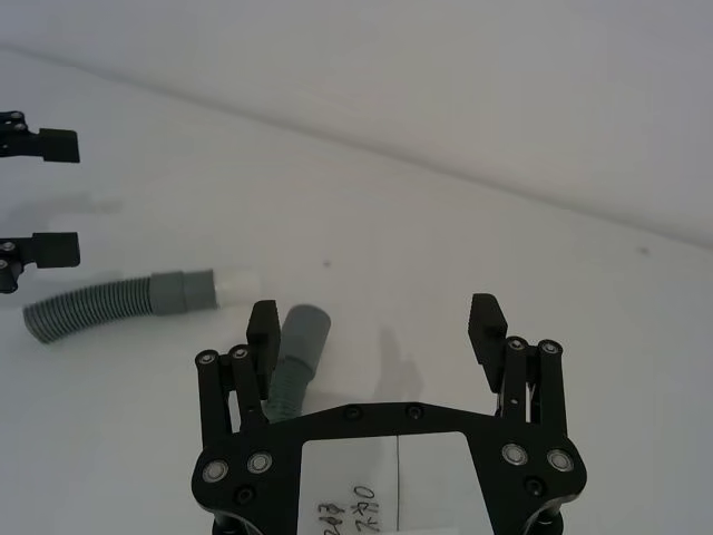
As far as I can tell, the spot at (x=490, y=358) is 0.16 m from the camera.
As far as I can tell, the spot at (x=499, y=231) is 0.40 m from the camera.
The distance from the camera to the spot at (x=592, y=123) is 0.39 m.
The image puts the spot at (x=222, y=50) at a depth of 0.44 m.
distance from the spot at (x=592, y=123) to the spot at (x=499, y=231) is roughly 0.12 m
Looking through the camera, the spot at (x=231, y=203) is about 0.38 m away.
